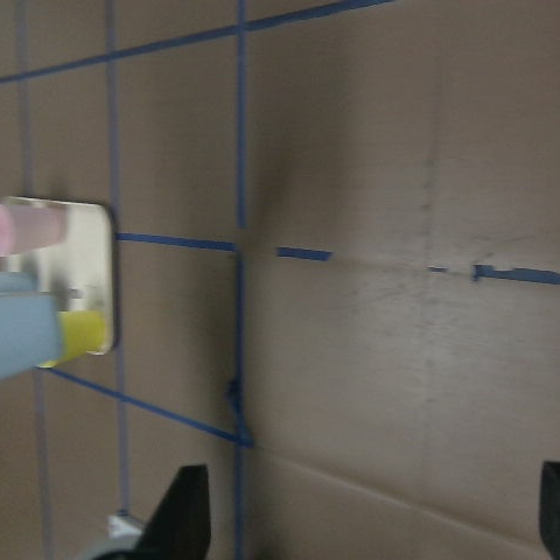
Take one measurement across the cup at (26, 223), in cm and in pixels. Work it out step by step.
Physical size ≈ 6.6 cm
Edge pixels: (26, 205), (26, 251)
Size in the image = 251 - 205 = 46 px
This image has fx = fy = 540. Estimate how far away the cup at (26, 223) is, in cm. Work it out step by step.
Depth = focal length × physical size / size in the image = 540 × 6.6 / 46 = 77.5 cm
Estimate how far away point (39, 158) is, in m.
0.91
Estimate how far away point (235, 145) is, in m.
0.63
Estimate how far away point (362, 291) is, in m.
0.55
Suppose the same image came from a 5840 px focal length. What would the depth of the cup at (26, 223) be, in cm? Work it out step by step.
Depth = focal length × physical size / size in the image = 5840 × 6.6 / 46 = 837.9 cm
